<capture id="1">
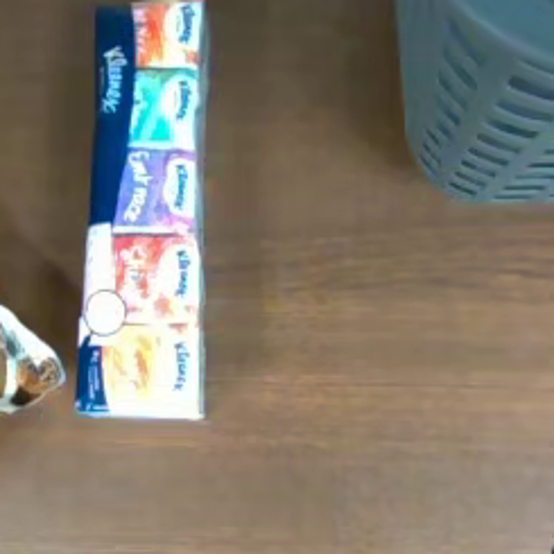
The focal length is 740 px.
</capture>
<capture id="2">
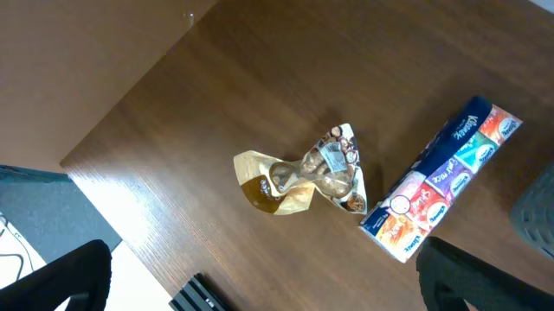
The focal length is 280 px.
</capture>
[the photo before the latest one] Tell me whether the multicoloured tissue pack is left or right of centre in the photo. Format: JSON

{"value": "left"}

